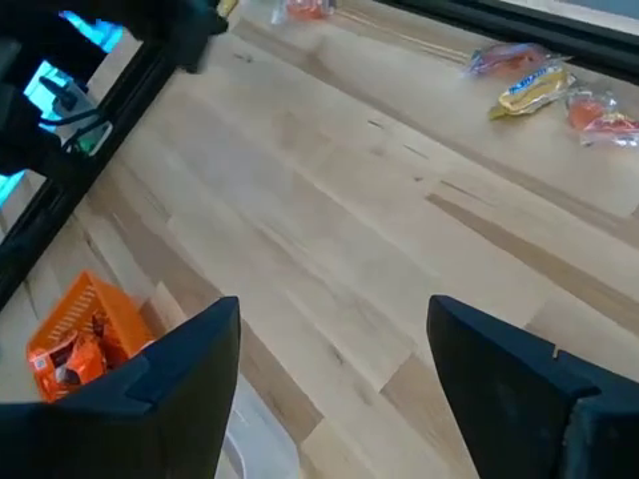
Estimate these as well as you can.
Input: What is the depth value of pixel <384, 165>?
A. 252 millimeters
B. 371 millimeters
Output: B
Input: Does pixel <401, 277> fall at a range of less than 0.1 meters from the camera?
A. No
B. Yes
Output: A
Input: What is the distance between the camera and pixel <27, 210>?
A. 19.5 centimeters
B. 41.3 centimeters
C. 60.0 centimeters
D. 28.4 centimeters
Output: C
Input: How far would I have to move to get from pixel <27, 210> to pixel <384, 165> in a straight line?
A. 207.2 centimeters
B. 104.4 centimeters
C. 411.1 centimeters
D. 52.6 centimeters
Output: D
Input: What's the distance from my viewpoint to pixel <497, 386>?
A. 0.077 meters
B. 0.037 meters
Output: A
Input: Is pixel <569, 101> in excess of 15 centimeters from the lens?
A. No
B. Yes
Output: B
